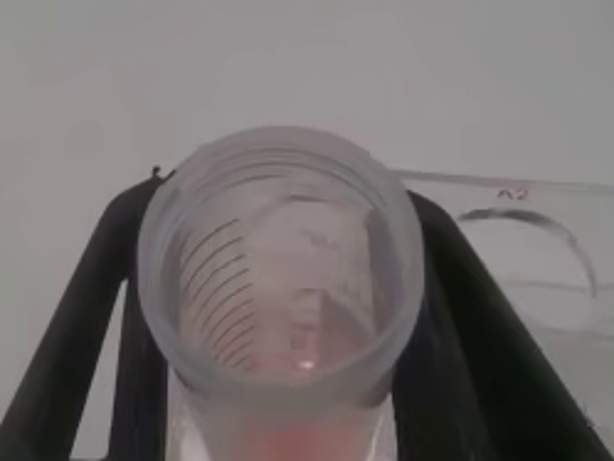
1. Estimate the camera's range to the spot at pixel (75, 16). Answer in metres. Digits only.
0.284
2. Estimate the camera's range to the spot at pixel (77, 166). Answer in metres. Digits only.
0.248
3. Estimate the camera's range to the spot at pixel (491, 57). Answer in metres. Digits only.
0.274
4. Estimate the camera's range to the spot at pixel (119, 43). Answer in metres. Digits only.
0.277
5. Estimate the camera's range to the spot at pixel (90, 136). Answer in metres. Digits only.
0.255
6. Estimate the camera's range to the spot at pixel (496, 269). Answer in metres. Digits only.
0.230
